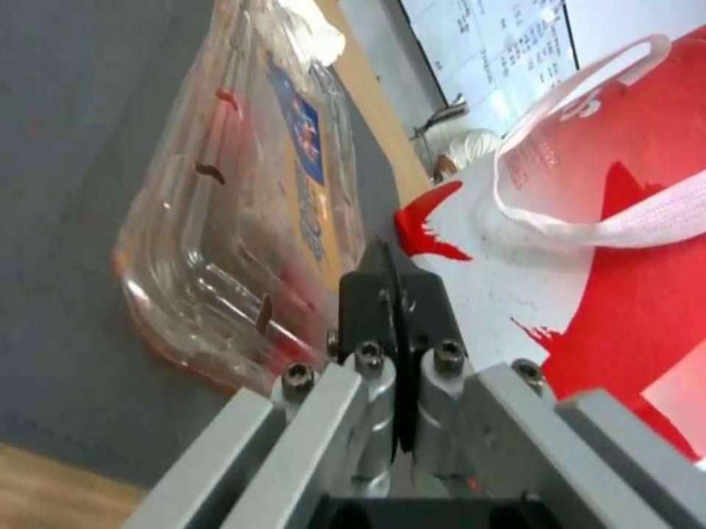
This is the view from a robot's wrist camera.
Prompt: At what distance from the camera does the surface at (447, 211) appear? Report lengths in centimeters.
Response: Roughly 35.9 centimeters.

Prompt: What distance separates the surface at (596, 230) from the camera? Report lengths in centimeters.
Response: 21.1 centimeters or so.

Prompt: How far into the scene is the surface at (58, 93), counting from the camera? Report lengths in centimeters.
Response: Around 12.1 centimeters.

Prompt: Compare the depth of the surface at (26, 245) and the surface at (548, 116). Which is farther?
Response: That would be the surface at (548, 116).

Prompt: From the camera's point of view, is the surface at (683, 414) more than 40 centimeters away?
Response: No

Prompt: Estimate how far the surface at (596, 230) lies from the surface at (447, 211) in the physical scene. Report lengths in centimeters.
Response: That's roughly 15.9 centimeters.

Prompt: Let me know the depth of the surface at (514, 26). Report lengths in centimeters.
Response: Somewhere near 260.4 centimeters.

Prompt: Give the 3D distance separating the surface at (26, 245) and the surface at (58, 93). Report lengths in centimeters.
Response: My estimate is 4.7 centimeters.

